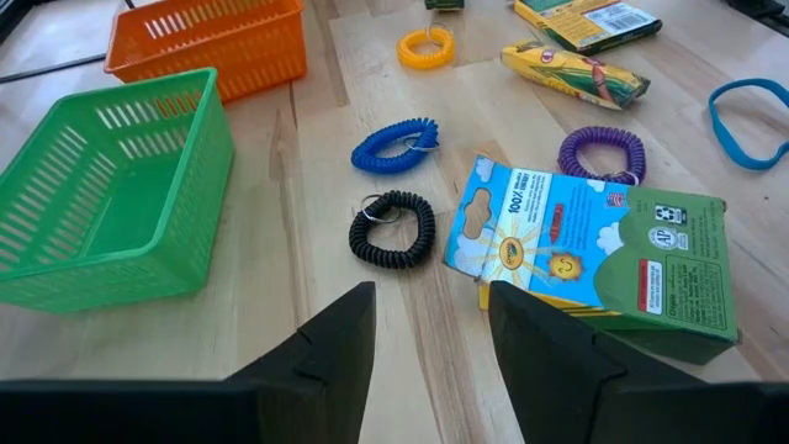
(1) Could you work out how far sideways the hand has to go to line up with the blue coil at (382, 165)? Tell me briefly.
Solution: Just about 2.0 cm left.
(2) how far from the black coil at (385, 258) are the gripper tips right now
Tell me briefly.
Solution: The fingertips are 10.2 cm from the black coil at (385, 258).
(3) Up or down in my own frame, to aim at the yellow coil at (417, 61)? Tell me briefly.
Solution: Move the hand up.
(4) Going 8.6 cm along the direction the fingers point: short of the blue coil at (382, 165) still?
Solution: Yes
